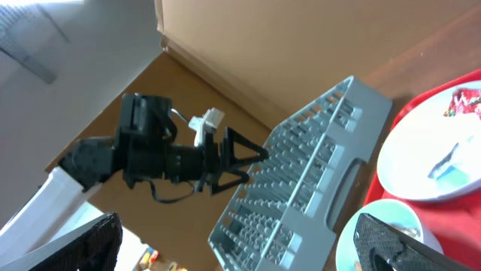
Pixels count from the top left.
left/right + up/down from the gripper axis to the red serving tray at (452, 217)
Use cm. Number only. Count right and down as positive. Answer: 23.9, 12.6
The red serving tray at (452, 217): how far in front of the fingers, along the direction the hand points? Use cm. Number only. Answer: 13.8
